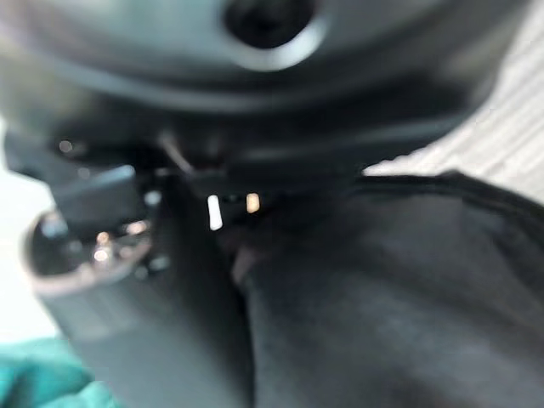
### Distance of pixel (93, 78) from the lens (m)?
0.045 m.

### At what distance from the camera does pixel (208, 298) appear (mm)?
72 mm.

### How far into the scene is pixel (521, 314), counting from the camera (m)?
0.102 m.

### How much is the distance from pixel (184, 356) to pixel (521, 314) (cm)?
12.8 cm.

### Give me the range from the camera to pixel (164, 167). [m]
0.066 m.

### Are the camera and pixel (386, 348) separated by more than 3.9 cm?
Yes.

